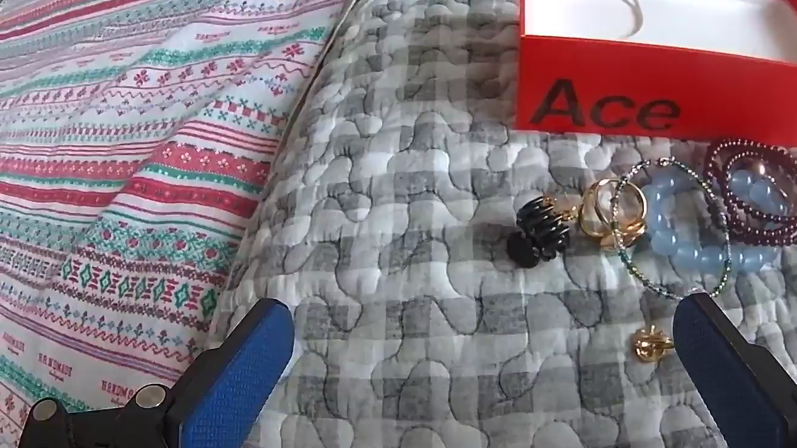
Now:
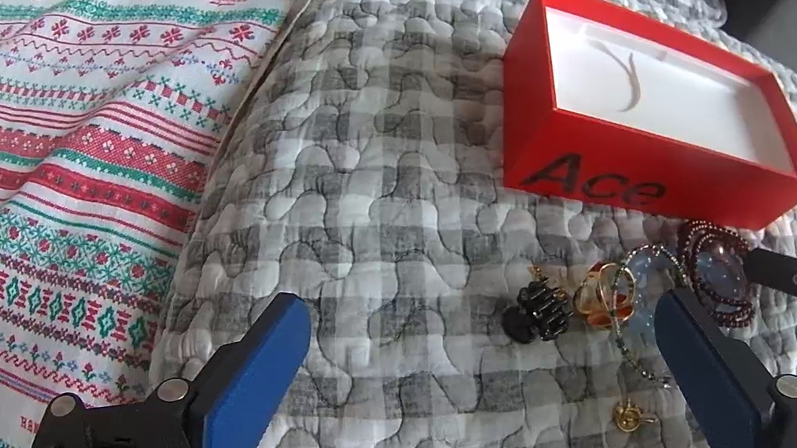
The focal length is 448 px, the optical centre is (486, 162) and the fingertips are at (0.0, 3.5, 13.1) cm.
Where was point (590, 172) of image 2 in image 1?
[589, 98]
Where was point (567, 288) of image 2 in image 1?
[579, 214]
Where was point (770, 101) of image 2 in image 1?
out of view
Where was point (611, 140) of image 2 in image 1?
[599, 58]
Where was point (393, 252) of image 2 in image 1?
[406, 195]
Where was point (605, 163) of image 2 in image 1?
[601, 85]
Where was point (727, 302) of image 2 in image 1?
[770, 219]
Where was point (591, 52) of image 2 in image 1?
out of view
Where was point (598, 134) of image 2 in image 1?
[583, 53]
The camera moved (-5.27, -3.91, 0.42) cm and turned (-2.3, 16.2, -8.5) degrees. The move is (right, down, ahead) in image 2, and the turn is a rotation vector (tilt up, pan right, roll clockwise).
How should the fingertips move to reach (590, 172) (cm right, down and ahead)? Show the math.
Match in image 1: (589, 98)
Lens distortion: small
Corrected for the turn = (589, 98) rotated by (2.3, -16.2, 8.5) degrees = (471, 88)
Parallax in x = 471 − 590 = -119 px
Pixels from centre = 471 − 486 = -15 px
Depth = (focal length × move right − pixels from centre × move ahead) ÷ parallax = (448 × (-5.27) − (-15) × 0.42) ÷ (-119) = (-2360.96 − (-6.3)) ÷ (-119) = -2354.66 ÷ (-119) = 19.8 cm
Right of the camera = (x − centre x) × depth ÷ focal length = (590 − 486) × 19.8 ÷ 448 = 4.6 cm
Down from the camera = (y − centre y) × depth ÷ focal length = (172 − 162) × 19.8 ÷ 448 = 0.4 cm
From the fingertips = (right, down, depth) − fingertips = (4.6, 0.4, 19.8) − (0.0, 3.5, 13.1) = (4.6, -3.1, 6.7) cm
Would closing now pinch that exact spot? no
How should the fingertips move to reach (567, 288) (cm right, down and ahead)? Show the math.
Match in image 1: (579, 214)
Lens distortion: small
Corrected for the turn = (579, 214) rotated by (2.3, -16.2, 8.5) degrees = (444, 199)
Parallax in x = 444 − 567 = -123 px
Pixels from centre = 444 − 486 = -42 px
Depth = (focal length × move right − pixels from centre × move ahead) ÷ parallax = (448 × (-5.27) − (-42) × 0.42) ÷ (-123) = (-2360.96 − (-17.64)) ÷ (-123) = -2343.32 ÷ (-123) = 19.1 cm
Right of the camera ≈ 3.6 cm
Down from the camera ≈ 5.5 cm
From the fingertips = (right, down, depth) − fingertips = (3.6, 5.5, 19.1) − (0.0, 3.5, 13.1) = (3.6, 2.0, 6.0) cm
Would closing now pinch that exact spot? no
